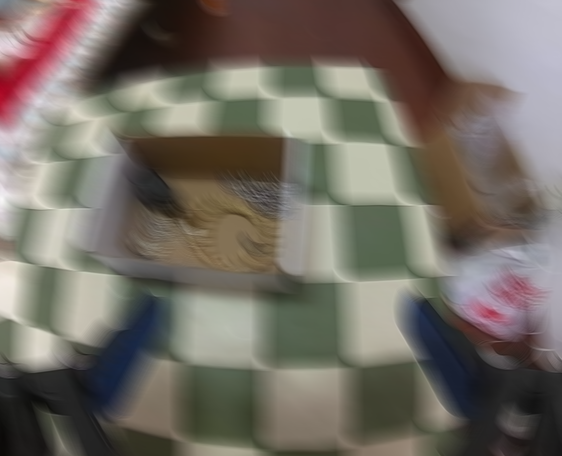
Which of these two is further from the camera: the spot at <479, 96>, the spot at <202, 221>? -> I'd go with the spot at <479, 96>.
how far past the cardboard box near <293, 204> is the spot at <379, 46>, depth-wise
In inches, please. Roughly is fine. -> 35 inches, approximately.
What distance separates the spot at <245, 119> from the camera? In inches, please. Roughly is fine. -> Roughly 13 inches.
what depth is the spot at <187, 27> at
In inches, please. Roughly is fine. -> Roughly 47 inches from the viewpoint.
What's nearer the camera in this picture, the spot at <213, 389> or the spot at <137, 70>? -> The spot at <213, 389>, by the look of it.
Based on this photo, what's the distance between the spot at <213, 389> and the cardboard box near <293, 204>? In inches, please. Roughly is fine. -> It comes to 7 inches.
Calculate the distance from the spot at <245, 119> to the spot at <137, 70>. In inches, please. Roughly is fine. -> About 43 inches, straight-line.
